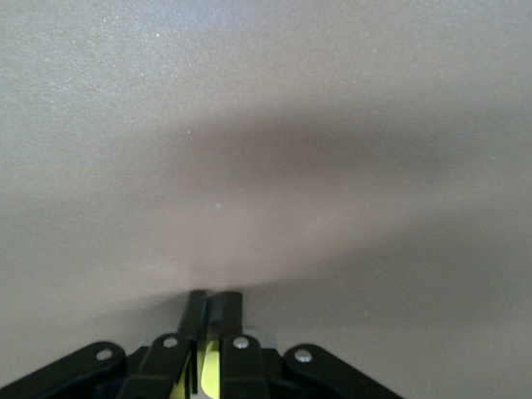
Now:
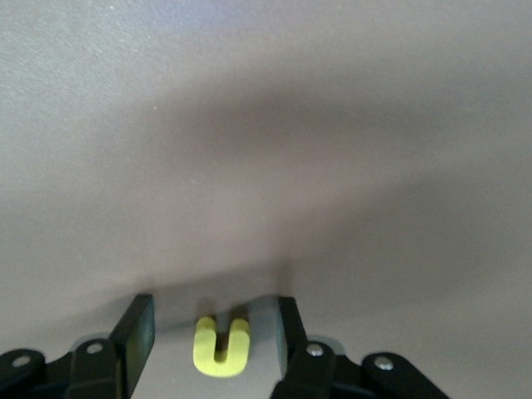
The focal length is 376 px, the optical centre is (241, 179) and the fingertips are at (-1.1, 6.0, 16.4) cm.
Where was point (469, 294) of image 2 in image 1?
[481, 335]
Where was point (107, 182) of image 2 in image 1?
[135, 199]
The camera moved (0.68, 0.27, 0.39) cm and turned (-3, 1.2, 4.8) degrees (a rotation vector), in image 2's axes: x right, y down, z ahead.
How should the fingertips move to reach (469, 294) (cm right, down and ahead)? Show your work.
Same point in image 1: (481, 335)
Lens distortion: small
With the camera's turn undone = (481, 335) rotated by (3, -1.2, -4.8) degrees = (477, 291)
Shift in x = 477 - 469 = 8 px, too small to triangulate
Depth by eye ~ 16.1 cm
Right of the camera ~ 9.9 cm
Down from the camera ~ 5.0 cm
From the fingertips = (right, down, depth) - fingertips = (9.9, 5.0, 16.1) - (-1.1, 6.0, 16.4) = (11.0, -1.0, -0.3) cm
Is that point where the fingertips would close? no
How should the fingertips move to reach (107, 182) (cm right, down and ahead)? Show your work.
Same point in image 1: (135, 199)
Lens distortion: small
With the camera's turn undone = (135, 199) rotated by (3, -1.2, -4.8) degrees = (128, 189)
Shift in x = 128 - 107 = 21 px
Pixels from centre = 128 - 241 = -113 px
Depth = (focal length * move right - pixels from centre * move ahead) / shift = (376 * 0.68 - (-113) * 0.39) / 21 = (255.68 - (-44.07)) / 21 = 299.75 / 21 = 14.3 cm
Right of the camera = (x - centre x) * depth / focal length = (107 - 241) * 14.3 / 376 = -5.1 cm
Down from the camera = (y - centre y) * depth / focal length = (182 - 179) * 14.3 / 376 = 0.1 cm
From the fingertips = (right, down, depth) - fingertips = (-5.1, 0.1, 14.3) - (-1.1, 6.0, 16.4) = (-4.0, -5.9, -2.1) cm
Is that point where the fingertips would close? no
